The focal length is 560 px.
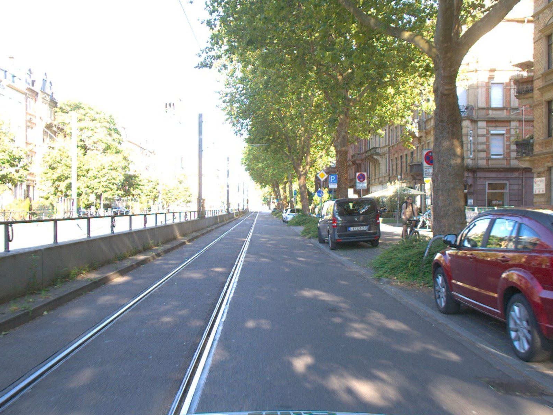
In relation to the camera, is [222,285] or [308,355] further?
[222,285]

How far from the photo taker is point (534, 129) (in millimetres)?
33162

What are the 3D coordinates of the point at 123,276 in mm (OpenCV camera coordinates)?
(-3573, 1533, 12981)

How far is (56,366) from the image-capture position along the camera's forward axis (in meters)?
6.07

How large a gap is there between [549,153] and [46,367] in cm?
3103

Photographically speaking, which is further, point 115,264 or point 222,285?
point 115,264

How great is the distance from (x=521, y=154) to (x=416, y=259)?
2576cm

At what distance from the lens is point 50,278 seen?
934 cm

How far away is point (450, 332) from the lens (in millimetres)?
7859

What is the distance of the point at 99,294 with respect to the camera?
34.0 ft

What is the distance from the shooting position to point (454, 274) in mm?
8222

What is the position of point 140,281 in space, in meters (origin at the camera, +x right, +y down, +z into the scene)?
(-3.22, 1.66, 13.10)

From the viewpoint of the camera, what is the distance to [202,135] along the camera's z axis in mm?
35173

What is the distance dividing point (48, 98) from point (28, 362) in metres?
79.8

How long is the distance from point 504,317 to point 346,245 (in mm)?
14754

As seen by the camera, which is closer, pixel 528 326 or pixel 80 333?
pixel 528 326

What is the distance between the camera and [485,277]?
7.02m

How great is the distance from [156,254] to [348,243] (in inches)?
279

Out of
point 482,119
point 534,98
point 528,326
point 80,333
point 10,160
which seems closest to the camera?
point 528,326

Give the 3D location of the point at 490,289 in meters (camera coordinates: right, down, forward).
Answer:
(2.62, 0.95, 6.90)

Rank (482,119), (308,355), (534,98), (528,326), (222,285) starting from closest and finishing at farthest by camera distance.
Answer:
(528,326), (308,355), (222,285), (534,98), (482,119)

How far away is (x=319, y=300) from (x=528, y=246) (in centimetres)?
468

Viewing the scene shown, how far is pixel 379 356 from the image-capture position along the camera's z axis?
21.1ft
